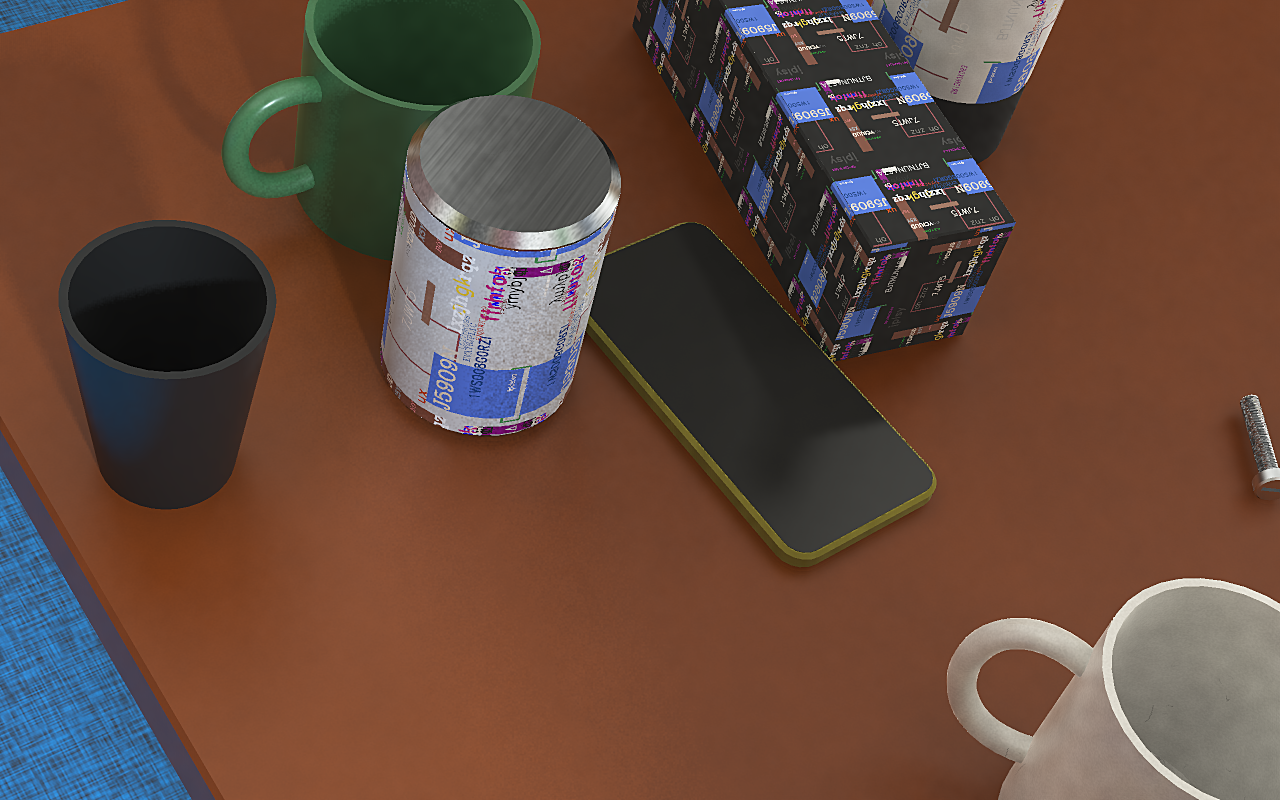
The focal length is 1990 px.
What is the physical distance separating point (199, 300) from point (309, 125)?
0.107 meters

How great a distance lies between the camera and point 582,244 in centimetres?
66.9

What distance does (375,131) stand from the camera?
28.99 inches

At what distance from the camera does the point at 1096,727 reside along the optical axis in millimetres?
604

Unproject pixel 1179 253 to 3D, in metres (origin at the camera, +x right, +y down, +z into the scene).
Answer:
(0.238, -0.065, 0.878)

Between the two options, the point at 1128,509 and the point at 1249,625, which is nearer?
the point at 1249,625

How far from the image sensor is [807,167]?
0.778m

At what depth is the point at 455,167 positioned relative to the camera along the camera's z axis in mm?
671

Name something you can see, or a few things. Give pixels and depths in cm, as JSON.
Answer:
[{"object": "can", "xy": [496, 263], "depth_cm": 66.3}, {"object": "cup", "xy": [166, 325], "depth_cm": 69.4}]

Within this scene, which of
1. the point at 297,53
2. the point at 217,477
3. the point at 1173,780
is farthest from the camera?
the point at 297,53

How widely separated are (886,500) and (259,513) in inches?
9.11

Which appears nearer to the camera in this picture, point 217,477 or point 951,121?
point 217,477

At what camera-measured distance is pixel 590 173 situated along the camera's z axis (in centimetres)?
68.1

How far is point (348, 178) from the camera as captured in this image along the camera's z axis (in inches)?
29.92

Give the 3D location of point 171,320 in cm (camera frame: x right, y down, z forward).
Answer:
(-16.3, -2.8, 69.2)

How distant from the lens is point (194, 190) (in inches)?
31.15

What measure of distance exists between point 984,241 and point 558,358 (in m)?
0.178

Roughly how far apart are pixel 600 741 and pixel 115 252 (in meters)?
0.230
